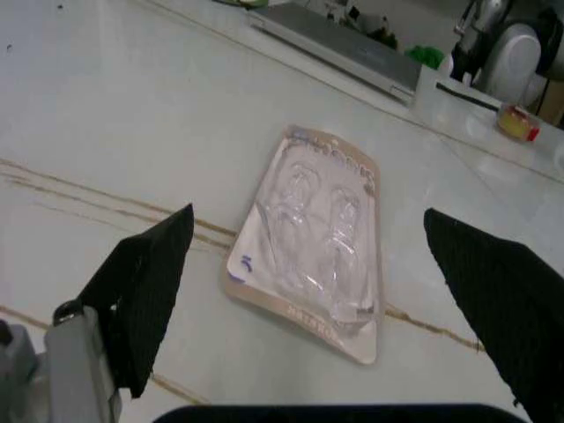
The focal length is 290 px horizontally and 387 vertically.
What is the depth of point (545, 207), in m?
0.343
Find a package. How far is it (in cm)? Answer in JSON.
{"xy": [313, 233], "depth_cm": 22.5}
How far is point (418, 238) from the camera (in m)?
0.253
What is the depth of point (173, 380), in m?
0.142
